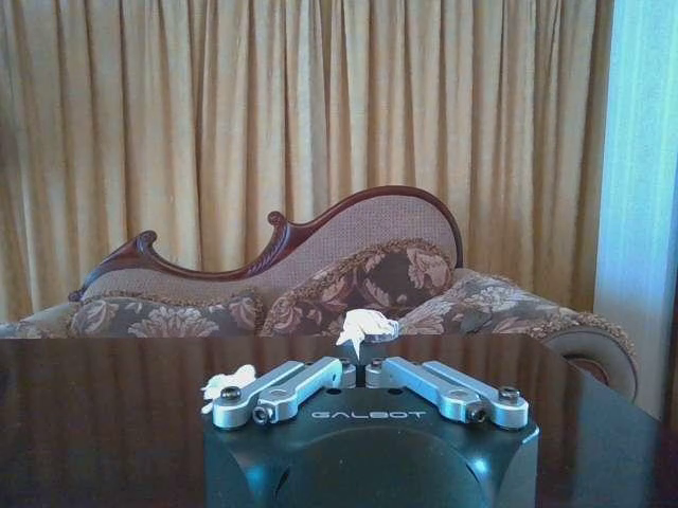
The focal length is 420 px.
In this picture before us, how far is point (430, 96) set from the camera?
2.30 meters

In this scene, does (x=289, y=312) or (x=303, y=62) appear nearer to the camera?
(x=289, y=312)

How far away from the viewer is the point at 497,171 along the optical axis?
2369 mm

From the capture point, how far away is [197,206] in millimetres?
2272

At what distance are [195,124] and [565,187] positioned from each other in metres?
2.12

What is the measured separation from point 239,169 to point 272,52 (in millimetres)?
651

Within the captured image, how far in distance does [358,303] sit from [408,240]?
0.31m

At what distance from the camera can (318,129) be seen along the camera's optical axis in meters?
2.26

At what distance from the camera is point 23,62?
7.100ft

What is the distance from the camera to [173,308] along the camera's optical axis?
5.226 ft

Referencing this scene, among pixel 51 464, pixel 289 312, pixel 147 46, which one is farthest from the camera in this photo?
pixel 147 46

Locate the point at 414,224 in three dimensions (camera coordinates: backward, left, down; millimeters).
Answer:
(-1754, -338, -136)

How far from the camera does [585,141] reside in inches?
92.10

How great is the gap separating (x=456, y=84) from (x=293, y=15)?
0.95 metres

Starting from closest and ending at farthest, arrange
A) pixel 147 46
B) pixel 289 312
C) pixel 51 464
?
pixel 51 464 → pixel 289 312 → pixel 147 46

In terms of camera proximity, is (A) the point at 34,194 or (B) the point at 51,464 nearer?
(B) the point at 51,464

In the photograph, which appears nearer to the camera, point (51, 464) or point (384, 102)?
point (51, 464)

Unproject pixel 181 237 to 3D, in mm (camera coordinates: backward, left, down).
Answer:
(-2299, 850, -108)

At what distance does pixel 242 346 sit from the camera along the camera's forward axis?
59.4 centimetres

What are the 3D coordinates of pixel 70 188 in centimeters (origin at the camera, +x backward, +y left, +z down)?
(-225.7, 145.2, -37.5)

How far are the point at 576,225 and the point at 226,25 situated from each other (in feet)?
7.43

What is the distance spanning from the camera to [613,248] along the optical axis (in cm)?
188.8

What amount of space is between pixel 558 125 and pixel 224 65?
6.265 ft
